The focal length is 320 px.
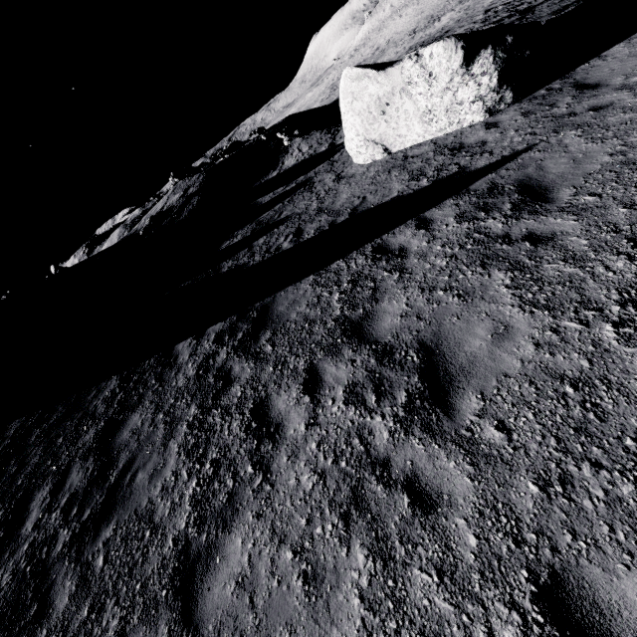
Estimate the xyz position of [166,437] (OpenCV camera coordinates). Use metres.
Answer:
(-2.85, 2.23, 5.98)

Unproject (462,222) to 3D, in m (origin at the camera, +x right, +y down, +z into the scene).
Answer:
(2.74, -1.83, 6.07)

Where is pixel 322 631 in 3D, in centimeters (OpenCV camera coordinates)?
(4, 291, 296)

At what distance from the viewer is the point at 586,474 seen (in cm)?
278

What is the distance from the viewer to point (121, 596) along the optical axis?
13.9ft

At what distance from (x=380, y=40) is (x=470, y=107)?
6635cm

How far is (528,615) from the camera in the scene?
7.92ft

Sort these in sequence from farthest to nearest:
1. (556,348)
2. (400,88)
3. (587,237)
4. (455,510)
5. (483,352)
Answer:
(400,88)
(587,237)
(483,352)
(556,348)
(455,510)

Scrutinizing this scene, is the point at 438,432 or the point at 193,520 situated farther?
the point at 193,520

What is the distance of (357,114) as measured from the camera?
9875mm

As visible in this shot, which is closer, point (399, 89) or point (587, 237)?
point (587, 237)

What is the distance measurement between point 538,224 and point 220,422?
619 cm

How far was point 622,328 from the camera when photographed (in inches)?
135

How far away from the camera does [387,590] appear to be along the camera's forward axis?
2.93 meters

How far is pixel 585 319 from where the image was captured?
12.1 feet

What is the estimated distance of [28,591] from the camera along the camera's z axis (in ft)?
16.5

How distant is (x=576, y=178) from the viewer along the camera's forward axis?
17.5ft

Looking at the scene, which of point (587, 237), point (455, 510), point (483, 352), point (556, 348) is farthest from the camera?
point (587, 237)

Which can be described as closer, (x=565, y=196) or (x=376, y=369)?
(x=376, y=369)

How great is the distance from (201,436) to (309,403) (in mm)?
2138

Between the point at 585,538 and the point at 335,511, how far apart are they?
2262 mm

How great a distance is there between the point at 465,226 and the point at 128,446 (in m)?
7.78

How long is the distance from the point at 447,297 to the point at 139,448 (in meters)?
6.24
